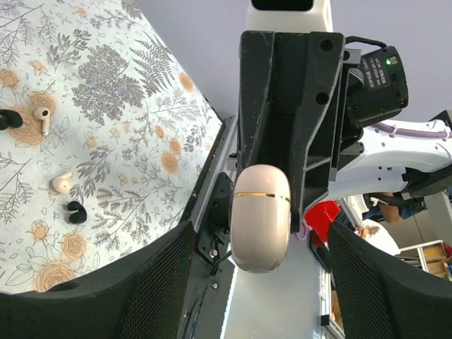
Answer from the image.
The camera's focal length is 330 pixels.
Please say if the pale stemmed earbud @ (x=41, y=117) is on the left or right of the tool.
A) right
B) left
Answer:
B)
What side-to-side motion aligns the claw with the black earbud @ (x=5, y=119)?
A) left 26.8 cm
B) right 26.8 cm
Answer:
A)
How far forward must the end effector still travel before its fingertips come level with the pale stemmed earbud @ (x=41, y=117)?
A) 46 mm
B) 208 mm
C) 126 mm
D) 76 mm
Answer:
B)
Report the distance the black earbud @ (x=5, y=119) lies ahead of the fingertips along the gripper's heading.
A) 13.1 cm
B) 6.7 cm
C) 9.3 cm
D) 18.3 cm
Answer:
D)
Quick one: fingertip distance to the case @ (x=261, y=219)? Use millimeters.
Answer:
14 mm
